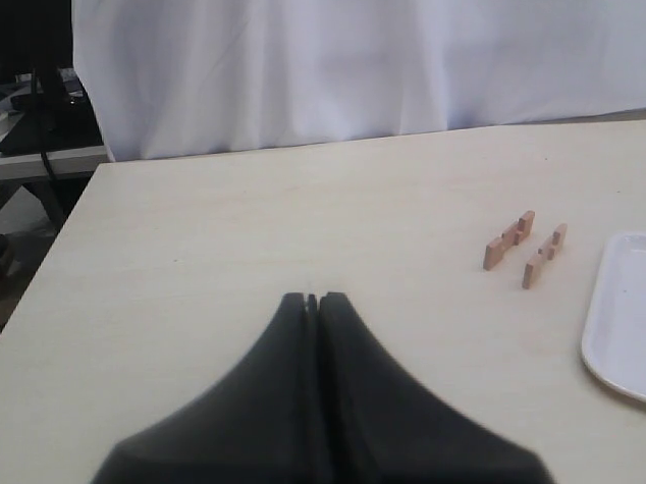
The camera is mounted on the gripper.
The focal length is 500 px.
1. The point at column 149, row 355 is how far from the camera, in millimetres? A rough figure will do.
roughly 382 millimeters
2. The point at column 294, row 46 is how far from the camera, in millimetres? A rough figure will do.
roughly 602 millimeters
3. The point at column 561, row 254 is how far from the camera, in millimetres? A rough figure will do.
roughly 439 millimeters
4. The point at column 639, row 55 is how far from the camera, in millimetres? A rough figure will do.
roughly 631 millimeters
